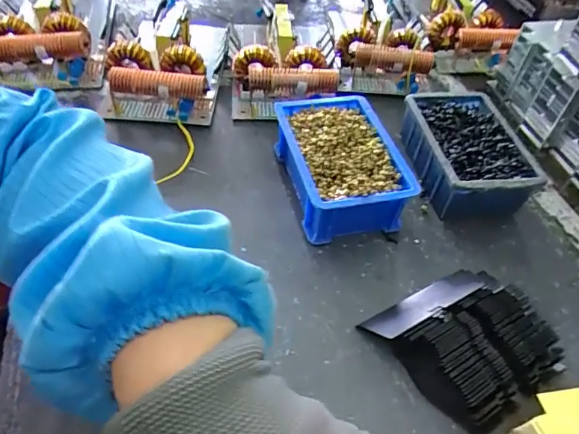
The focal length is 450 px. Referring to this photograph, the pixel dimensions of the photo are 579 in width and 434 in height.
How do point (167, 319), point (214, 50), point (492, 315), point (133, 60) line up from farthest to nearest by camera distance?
point (214, 50) > point (133, 60) > point (492, 315) > point (167, 319)

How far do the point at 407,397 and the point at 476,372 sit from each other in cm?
5.2

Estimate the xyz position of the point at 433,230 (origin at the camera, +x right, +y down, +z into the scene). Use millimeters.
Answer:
(140, 13, 439)

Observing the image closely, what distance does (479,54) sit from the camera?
710 mm

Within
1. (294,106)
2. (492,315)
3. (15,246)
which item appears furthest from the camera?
(294,106)

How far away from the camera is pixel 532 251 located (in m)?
0.436

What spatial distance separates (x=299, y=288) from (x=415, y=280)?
10.2cm

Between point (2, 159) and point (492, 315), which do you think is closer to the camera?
point (2, 159)

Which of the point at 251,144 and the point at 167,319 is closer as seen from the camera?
the point at 167,319

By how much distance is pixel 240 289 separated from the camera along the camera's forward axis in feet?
0.667

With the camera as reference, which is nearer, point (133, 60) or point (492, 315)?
point (492, 315)

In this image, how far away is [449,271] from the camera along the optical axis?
40.1cm

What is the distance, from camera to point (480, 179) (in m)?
0.421

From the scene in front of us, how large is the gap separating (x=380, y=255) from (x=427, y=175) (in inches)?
4.33

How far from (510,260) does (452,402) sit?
173mm

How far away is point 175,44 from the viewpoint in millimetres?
522

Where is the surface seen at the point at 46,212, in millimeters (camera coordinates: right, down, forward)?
(-116, -2, 217)

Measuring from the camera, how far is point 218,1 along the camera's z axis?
30.93 inches

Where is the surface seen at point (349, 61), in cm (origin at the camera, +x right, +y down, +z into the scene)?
(7.9, -20.3, 59.2)

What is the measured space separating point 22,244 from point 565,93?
1.813ft

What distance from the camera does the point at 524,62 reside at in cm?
57.6

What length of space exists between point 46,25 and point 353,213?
1.476 feet

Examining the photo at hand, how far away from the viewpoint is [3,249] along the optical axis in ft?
0.740
